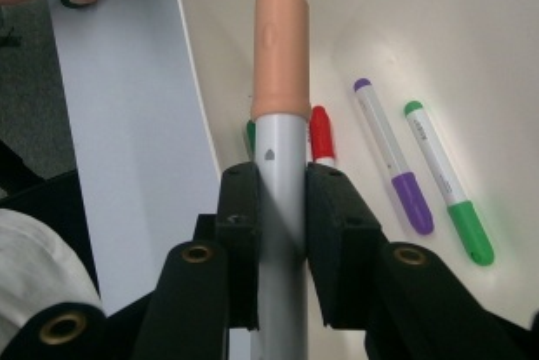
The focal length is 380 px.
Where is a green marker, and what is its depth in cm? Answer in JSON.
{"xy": [449, 183], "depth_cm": 28.3}
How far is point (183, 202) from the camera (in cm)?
32.2
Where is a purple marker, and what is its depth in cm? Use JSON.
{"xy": [393, 157], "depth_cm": 29.0}
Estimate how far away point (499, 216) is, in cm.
27.1
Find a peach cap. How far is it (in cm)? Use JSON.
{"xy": [279, 42], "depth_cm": 10.2}
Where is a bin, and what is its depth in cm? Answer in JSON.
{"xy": [484, 35], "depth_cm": 24.5}
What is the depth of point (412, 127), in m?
0.305
